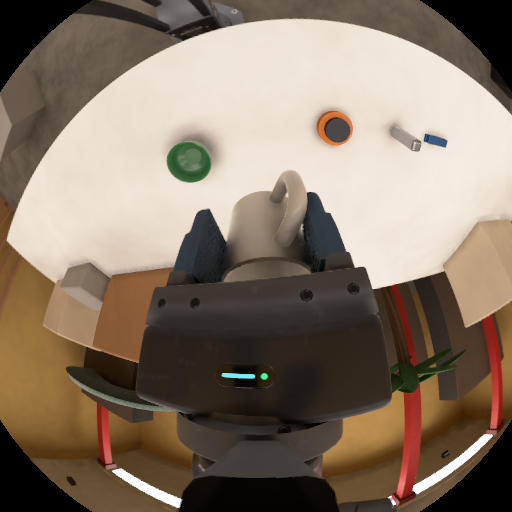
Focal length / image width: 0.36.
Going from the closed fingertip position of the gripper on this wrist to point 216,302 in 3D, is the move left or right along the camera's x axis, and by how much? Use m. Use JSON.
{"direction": "left", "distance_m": 0.018}

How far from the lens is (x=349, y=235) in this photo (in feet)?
1.936

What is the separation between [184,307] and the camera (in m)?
0.069

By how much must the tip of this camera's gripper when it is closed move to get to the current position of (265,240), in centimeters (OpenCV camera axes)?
(0.4, 1.6, -1.3)

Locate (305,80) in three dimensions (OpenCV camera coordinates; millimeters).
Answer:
(94, -332, 224)

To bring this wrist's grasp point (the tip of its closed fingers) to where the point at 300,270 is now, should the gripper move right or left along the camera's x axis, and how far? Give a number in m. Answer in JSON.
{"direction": "right", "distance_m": 0.036}

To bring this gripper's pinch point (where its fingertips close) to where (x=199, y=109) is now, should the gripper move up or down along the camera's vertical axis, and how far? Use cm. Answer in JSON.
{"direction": "up", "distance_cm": 26.8}

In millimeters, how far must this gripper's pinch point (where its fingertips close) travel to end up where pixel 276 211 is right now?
16

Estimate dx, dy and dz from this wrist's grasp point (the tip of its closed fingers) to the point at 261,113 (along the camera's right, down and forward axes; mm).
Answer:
(8, -259, 160)

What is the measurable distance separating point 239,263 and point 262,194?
0.223ft

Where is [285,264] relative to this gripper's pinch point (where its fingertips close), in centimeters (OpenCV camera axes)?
(2.6, 3.4, 4.5)

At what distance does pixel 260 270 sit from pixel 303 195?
3.87 inches

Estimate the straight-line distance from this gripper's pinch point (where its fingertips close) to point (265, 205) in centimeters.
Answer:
1.7

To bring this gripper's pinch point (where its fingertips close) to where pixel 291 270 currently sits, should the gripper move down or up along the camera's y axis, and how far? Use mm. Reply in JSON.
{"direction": "down", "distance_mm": 39}

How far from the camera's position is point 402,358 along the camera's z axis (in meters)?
1.195

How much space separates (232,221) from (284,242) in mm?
57

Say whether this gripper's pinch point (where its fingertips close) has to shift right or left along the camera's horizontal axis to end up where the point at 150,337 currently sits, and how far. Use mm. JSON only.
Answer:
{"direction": "left", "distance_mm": 46}

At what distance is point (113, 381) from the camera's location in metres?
1.684

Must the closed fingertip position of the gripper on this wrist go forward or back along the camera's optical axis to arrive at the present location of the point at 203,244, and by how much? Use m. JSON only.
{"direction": "back", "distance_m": 0.024}

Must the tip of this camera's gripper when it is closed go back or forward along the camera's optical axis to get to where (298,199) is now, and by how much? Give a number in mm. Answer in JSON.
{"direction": "back", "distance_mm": 36}
